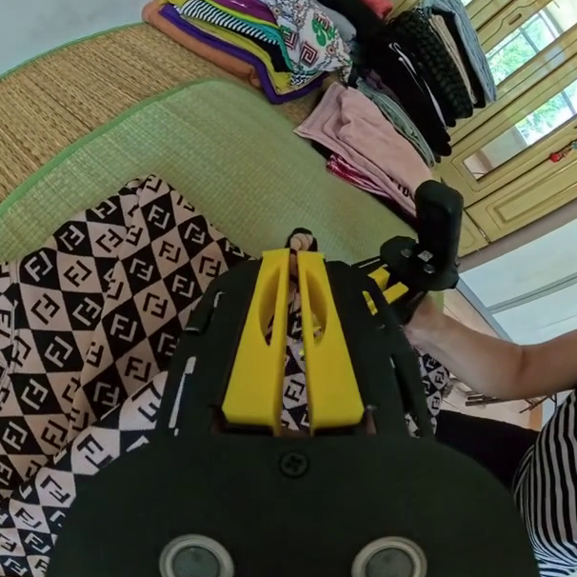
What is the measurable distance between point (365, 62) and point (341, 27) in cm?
14.0

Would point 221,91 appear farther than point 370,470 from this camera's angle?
Yes

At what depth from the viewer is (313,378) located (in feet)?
0.240

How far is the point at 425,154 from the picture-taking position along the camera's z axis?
29.99 inches

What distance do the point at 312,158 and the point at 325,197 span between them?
9.5cm

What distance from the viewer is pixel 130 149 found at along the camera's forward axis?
298 mm

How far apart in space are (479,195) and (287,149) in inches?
54.29

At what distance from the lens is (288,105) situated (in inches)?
20.41

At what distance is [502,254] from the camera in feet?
4.670

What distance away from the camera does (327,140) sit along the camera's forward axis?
0.486 m

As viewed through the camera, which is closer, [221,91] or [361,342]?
[361,342]

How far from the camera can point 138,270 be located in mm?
256

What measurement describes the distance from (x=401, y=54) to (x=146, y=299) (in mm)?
956

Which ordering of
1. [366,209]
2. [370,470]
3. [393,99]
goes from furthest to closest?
1. [393,99]
2. [366,209]
3. [370,470]

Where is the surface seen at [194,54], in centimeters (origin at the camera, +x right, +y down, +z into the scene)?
(-21.1, -49.9, 42.0)

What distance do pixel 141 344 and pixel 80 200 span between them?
185 mm

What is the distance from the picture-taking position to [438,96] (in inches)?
25.79

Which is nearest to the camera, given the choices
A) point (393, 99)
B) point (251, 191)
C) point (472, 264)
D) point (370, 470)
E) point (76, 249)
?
point (370, 470)

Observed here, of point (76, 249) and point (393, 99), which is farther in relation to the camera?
point (393, 99)

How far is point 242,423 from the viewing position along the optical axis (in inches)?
2.58

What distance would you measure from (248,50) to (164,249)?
17.98 inches

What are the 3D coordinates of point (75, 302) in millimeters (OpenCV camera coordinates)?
(-210, 18, 217)

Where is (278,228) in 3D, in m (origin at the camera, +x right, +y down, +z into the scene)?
(-0.015, -0.088, 0.385)
